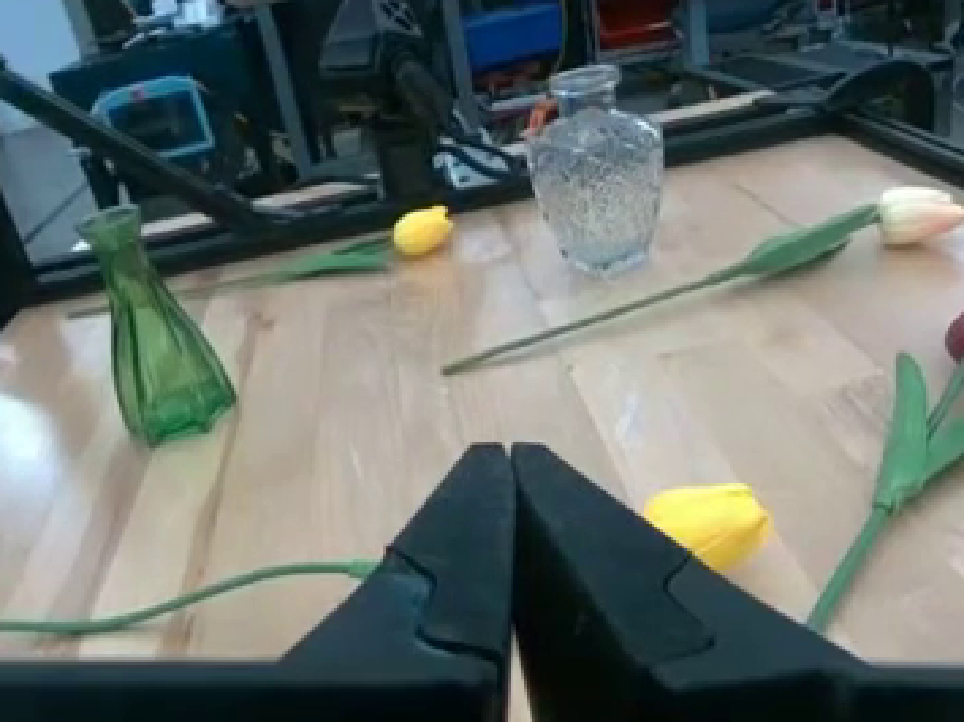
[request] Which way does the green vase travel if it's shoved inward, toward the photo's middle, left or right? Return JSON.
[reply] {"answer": "right"}
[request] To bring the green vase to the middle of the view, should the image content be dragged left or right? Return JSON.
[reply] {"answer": "right"}
